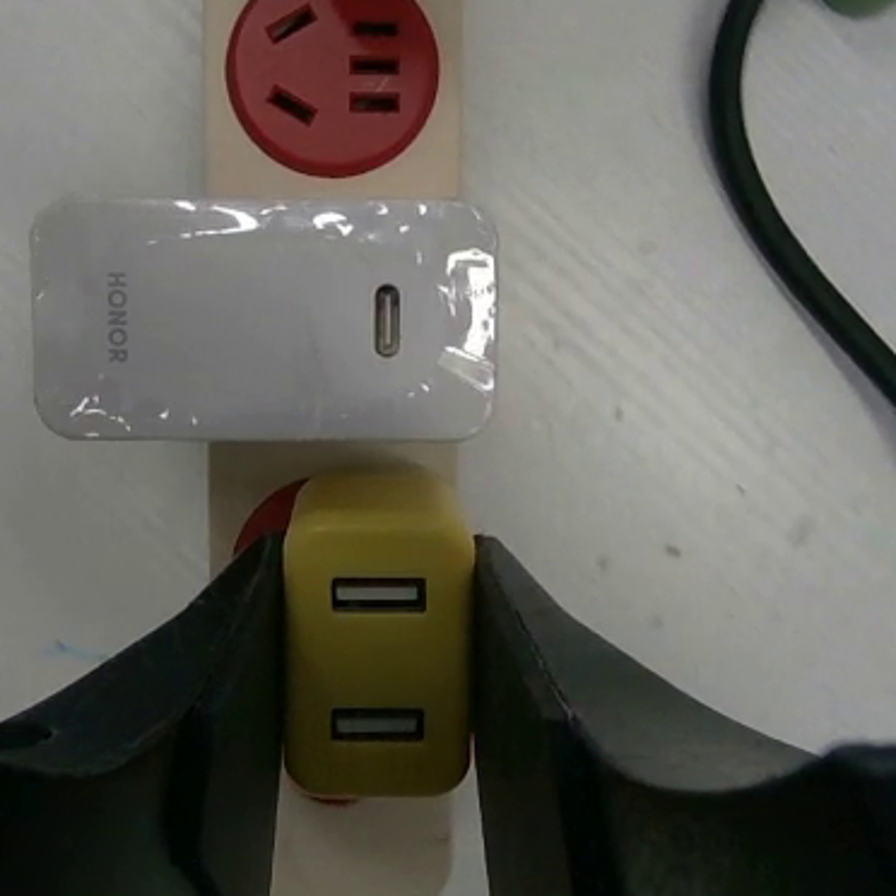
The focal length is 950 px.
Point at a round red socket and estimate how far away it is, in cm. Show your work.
Location: (333, 46)
Endpoints: (227, 68), (437, 68)
Span in pixels = 437 - 227 = 210 px
True span ≈ 3.6 cm
Depth = focal length * true span / span in pixels = 950 * 3.6 / 210 = 16.3 cm
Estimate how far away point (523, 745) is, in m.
0.09
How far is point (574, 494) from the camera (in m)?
0.20
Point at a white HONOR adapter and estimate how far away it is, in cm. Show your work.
Location: (220, 316)
Endpoints: (34, 320), (494, 320)
Span in pixels = 494 - 34 = 460 px
True span ≈ 5.4 cm
Depth = focal length * true span / span in pixels = 950 * 5.4 / 460 = 11.2 cm
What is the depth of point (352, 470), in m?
0.15
